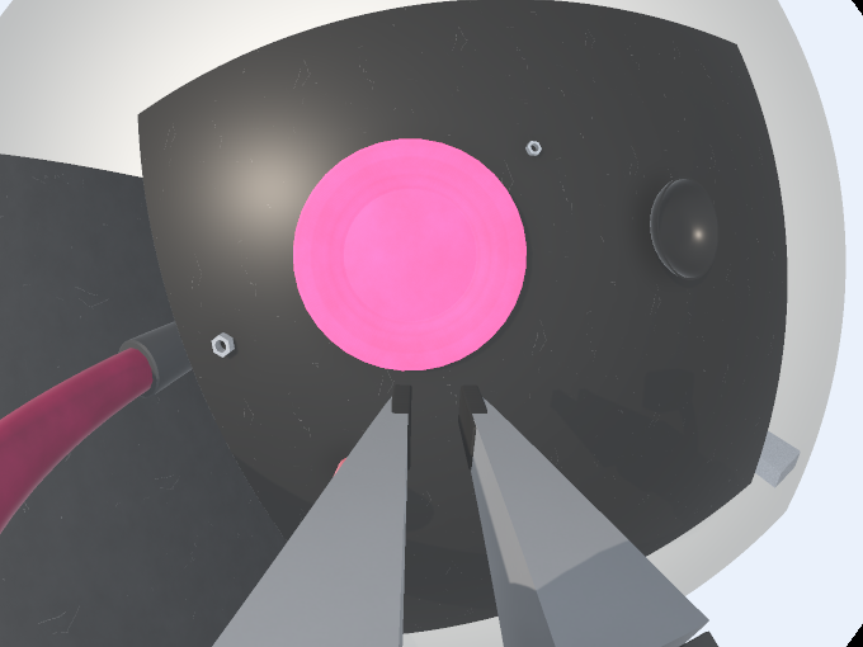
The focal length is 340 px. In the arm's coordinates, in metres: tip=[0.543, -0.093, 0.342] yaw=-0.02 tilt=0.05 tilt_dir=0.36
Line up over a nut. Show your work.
Nut: pixel (537, 149)
Going straight down, the gripper lands at: (413, 305)
Error right in the picture: about 0.144 m
Error up in the picture: about 0.193 m
Picture right, in the arm's axes = (cos(yaw), sin(yaw)) = (cos(-0.02), sin(-0.02)) = (1.000, -0.020)
Picture up, in the arm's axes = (-sin(yaw), cos(yaw)) = (0.020, 1.000)
Move = error right * picture right + error up * picture up = 0.144 * (1.000, -0.020) + 0.193 * (0.020, 1.000) = (0.148, 0.190) m
Goal = tip + move = (0.543, -0.093) + (0.148, 0.190) = (0.691, 0.097) m
Distance to move = sqrt(0.148^2 + 0.190^2) = 0.241 m
Lined up to begin with (within 0.02 m)? 0.241 >= 0.02, so no
